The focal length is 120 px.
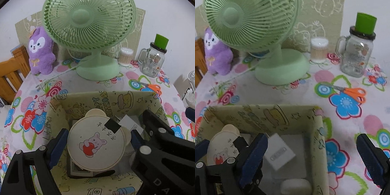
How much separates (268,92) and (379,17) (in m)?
0.450

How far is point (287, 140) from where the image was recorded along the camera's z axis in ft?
0.641

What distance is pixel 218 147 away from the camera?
0.135 meters

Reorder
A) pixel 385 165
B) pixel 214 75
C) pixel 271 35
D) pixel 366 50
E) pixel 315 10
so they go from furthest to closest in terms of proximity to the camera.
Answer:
pixel 214 75, pixel 315 10, pixel 366 50, pixel 271 35, pixel 385 165

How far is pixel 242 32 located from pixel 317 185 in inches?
10.13

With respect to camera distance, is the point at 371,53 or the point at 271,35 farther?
the point at 371,53

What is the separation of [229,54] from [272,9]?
11.54 inches

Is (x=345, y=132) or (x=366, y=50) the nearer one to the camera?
(x=345, y=132)

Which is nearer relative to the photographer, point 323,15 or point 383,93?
point 383,93

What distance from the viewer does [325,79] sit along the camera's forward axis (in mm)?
334

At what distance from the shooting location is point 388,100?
266 mm

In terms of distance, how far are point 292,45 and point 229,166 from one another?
1.436ft

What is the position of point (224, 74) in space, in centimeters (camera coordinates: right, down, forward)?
(-25.4, -8.3, 40.3)

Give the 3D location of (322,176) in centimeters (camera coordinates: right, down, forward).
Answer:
(2.9, 8.3, 10.8)

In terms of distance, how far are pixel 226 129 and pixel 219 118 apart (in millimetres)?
66

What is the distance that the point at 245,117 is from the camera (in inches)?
7.42

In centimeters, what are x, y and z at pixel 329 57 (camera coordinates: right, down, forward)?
(12.8, -14.0, 40.4)

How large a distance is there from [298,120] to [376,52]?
452mm

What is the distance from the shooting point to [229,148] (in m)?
0.132

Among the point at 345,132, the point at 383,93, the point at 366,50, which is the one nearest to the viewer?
the point at 345,132

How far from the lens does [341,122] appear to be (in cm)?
24.5

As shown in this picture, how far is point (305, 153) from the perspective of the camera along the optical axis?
7.08 inches

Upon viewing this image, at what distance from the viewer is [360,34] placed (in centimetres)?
23.4
